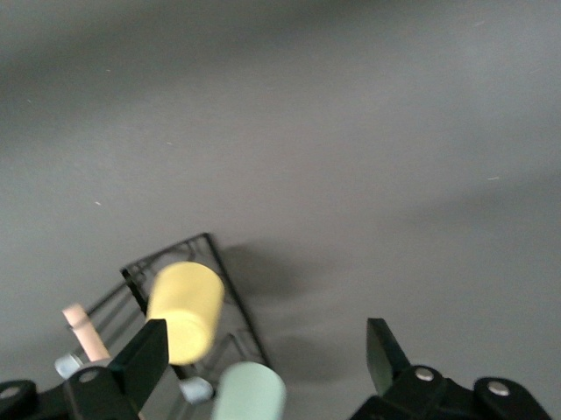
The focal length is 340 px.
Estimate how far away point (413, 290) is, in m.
0.436
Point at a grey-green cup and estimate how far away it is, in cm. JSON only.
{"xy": [252, 395], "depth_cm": 35.1}
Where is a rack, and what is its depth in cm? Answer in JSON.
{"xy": [171, 255], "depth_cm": 45.2}
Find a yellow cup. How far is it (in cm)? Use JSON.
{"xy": [185, 310], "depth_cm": 30.3}
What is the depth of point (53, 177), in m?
0.440
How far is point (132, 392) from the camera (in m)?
0.118
